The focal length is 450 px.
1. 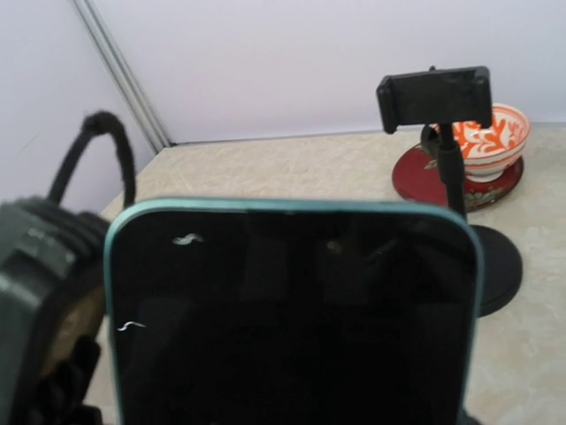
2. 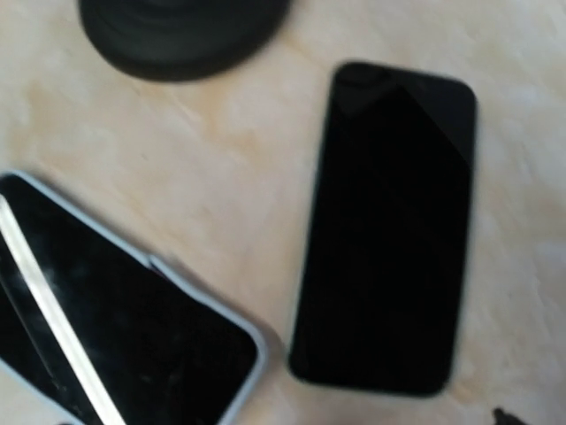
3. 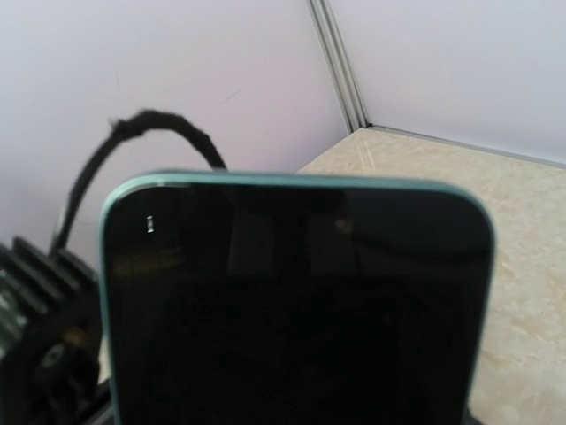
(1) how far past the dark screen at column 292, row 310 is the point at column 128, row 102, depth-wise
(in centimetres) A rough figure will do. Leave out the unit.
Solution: 61
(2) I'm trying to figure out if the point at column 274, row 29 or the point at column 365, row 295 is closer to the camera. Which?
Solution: point at column 365, row 295
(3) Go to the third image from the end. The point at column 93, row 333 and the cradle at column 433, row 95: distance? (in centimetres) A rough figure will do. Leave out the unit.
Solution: 25
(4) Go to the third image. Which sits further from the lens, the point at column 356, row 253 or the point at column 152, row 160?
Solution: point at column 152, row 160
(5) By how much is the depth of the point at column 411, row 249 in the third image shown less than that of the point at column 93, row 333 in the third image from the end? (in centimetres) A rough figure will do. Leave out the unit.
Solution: 2
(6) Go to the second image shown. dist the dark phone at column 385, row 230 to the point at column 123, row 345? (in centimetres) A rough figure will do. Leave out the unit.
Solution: 12
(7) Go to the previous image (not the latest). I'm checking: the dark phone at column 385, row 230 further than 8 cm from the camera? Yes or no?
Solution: yes
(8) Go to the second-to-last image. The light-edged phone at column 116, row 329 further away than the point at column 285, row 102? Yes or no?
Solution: no
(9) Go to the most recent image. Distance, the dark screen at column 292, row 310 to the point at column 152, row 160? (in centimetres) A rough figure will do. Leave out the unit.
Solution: 70
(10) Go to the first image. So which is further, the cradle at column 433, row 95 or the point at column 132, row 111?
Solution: point at column 132, row 111
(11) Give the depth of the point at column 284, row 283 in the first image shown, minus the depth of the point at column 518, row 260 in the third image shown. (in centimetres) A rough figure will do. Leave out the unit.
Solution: -40
